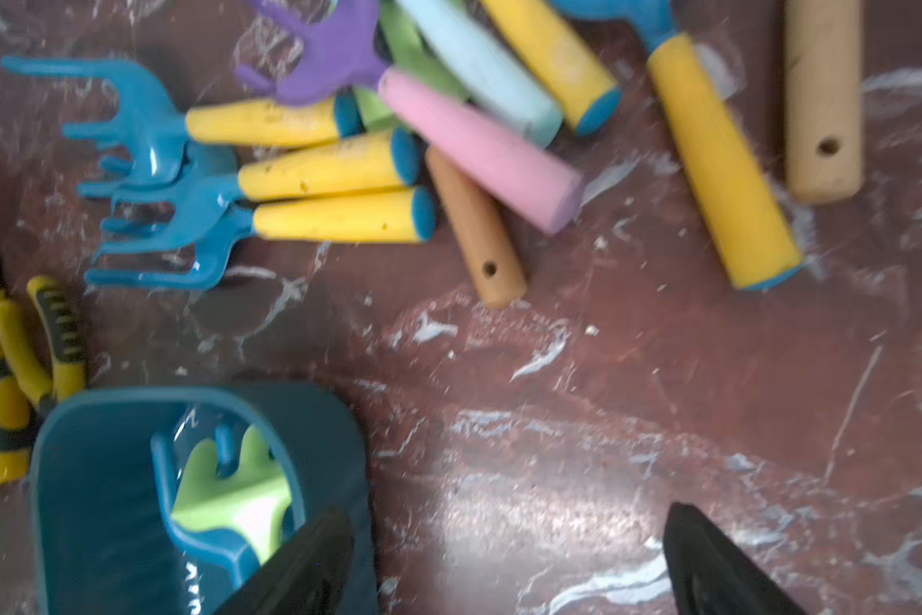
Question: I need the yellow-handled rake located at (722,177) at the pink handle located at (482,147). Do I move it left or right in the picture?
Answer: left

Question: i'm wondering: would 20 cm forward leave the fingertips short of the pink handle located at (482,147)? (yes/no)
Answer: No

